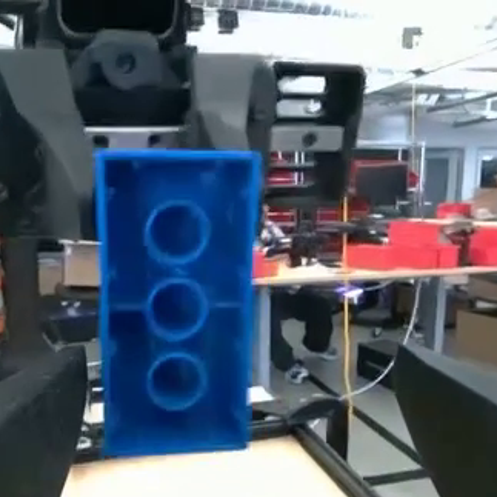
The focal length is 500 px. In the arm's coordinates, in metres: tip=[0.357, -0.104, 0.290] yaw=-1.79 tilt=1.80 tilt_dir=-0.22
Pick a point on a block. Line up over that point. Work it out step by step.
Block: at (176, 300)
Spot straight below the gripper: (240, 363)
Offset right in the image ≈ -0.014 m
Offset up in the image ≈ 0.002 m
Image right, in the arm's axes = (cos(yaw), sin(yaw)) = (cos(-1.79), sin(-1.79)) = (-0.217, -0.976)
Image up, in the arm's axes = (-sin(yaw), cos(yaw)) = (0.976, -0.217)
Move = offset right × image right + offset up × image up = -0.014 × (-0.217, -0.976) + 0.002 × (0.976, -0.217) = (0.005, 0.013) m
Goal = tip + move = (0.357, -0.104) + (0.005, 0.013) = (0.362, -0.091) m
Distance to move = √(0.005² + 0.013²) = 0.014 m
Lined up before the move (within 0.02 m)? 0.014 < 0.02, so yes
